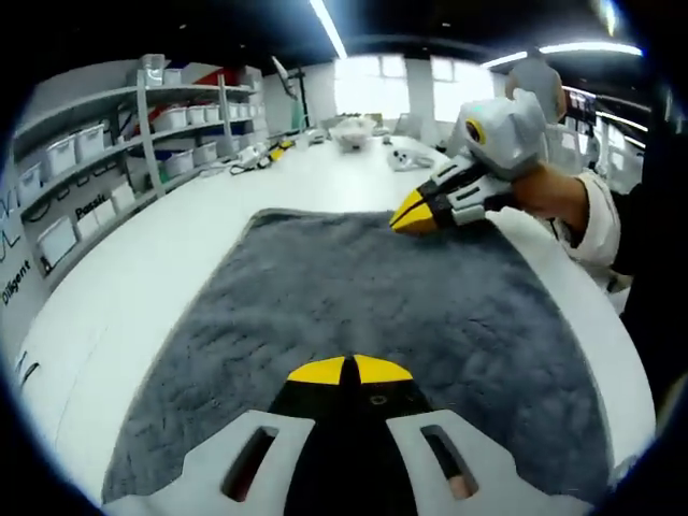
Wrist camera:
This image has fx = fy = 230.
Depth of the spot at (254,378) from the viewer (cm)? 11.7 cm, roughly.
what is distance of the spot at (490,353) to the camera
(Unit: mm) Looks like 115 mm.
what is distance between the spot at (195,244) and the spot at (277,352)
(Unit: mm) roughly 258 mm
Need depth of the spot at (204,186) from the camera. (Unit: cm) About 70.0 cm from the camera.
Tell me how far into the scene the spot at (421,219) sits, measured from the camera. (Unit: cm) I'd say 21.1 cm.
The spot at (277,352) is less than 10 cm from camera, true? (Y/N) N
